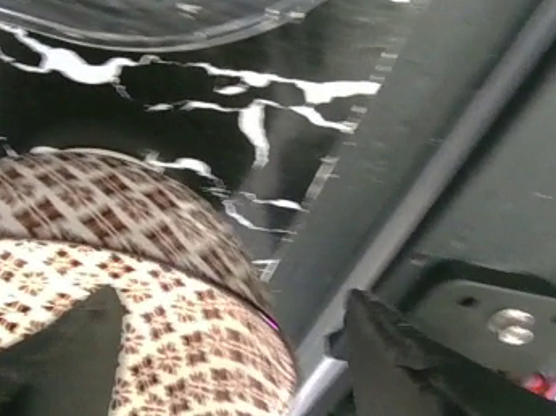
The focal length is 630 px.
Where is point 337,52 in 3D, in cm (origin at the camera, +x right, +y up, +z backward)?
(1.5, 3.9, -16.1)

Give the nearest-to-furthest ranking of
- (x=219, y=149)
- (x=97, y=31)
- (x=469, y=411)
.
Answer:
(x=469, y=411), (x=97, y=31), (x=219, y=149)

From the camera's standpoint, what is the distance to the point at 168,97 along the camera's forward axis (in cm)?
16.8

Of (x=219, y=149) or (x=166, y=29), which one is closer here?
(x=166, y=29)

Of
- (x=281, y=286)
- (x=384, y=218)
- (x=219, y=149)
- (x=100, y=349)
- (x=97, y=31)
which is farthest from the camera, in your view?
(x=281, y=286)

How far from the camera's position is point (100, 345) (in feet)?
0.368

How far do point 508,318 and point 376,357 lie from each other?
150 millimetres

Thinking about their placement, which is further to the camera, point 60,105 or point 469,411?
point 60,105

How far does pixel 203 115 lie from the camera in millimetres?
173

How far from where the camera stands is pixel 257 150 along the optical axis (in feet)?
0.600

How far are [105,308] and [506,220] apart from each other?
0.140 meters

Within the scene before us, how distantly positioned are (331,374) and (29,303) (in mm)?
135

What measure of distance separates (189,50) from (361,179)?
73mm

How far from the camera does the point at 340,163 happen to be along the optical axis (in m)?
0.197

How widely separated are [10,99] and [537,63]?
0.141 meters

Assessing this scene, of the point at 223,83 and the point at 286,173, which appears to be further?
the point at 286,173

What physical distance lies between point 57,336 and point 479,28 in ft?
0.416

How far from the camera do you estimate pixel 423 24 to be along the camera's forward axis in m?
0.161

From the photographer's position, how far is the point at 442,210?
0.206 metres

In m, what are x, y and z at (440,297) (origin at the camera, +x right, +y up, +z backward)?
(0.058, -0.032, -0.229)

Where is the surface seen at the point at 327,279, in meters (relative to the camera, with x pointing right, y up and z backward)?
(0.019, -0.028, -0.244)

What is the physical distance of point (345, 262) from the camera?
23.6 centimetres

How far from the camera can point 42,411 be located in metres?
0.079
